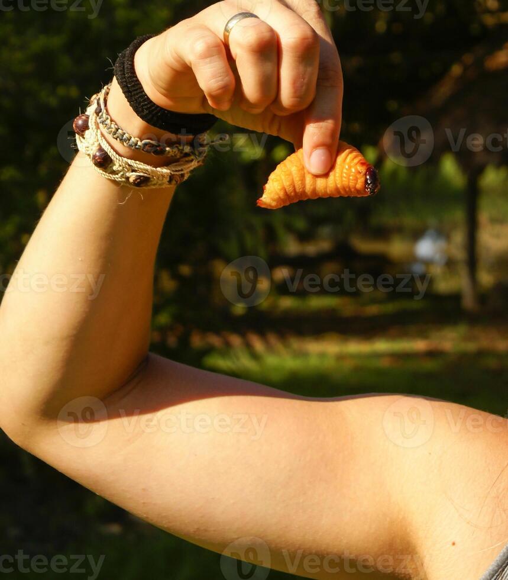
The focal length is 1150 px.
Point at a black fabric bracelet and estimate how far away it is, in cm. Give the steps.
Pixel: (149, 105)
Endpoints: (117, 61), (197, 134)
Size in the image = √((197 - 117)² + (134 - 61)²) = 108 px
Actual size ≈ 5.7 cm
Depth = focal length · actual size / size in the image = 1150 · 5.7 / 108 = 60.7 cm
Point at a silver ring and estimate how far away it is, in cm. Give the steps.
Pixel: (235, 22)
Endpoints: (224, 35), (251, 12)
Size in the image = √((251 - 224)² + (35 - 12)²) = 35 px
Actual size ≈ 1.7 cm
Depth = focal length · actual size / size in the image = 1150 · 1.7 / 35 = 55.9 cm
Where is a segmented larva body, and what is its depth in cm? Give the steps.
Pixel: (323, 186)
Endpoints: (263, 189), (375, 170)
Size in the image = √((375 - 263)² + (189 - 170)²) = 114 px
Actual size ≈ 5.7 cm
Depth = focal length · actual size / size in the image = 1150 · 5.7 / 114 = 57.5 cm
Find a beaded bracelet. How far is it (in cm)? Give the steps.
Pixel: (128, 166)
Endpoints: (76, 136), (186, 177)
Size in the image = √((186 - 76)² + (177 - 136)²) = 117 px
Actual size ≈ 6.3 cm
Depth = focal length · actual size / size in the image = 1150 · 6.3 / 117 = 61.9 cm
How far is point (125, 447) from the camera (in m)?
0.643
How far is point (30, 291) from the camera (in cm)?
62.8
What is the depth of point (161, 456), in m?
0.643
